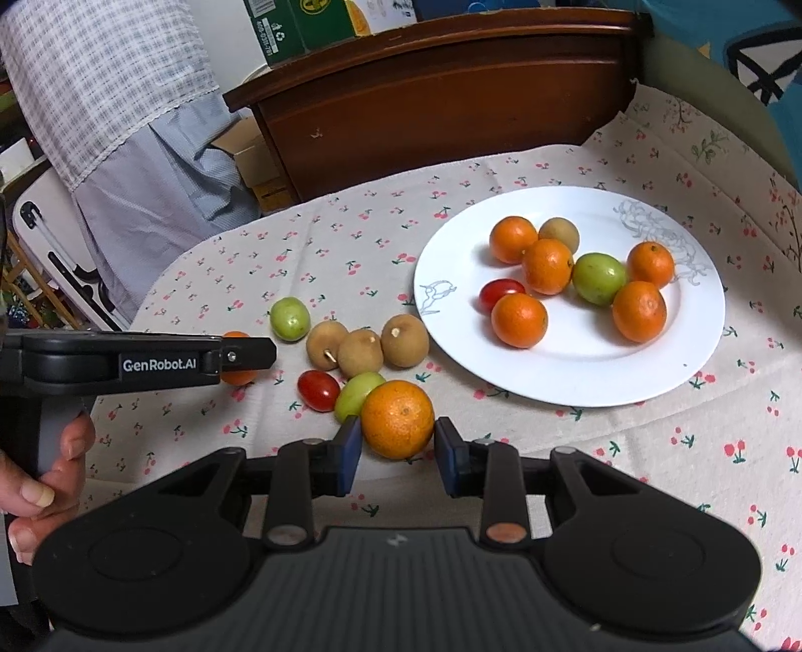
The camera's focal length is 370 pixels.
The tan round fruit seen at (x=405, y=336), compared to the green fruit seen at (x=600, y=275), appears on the left side in the image.
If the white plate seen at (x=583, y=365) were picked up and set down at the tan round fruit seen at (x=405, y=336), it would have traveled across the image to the left.
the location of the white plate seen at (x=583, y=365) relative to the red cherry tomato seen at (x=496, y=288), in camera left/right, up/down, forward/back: 37 millimeters right, 42 millimeters down and 35 millimeters back
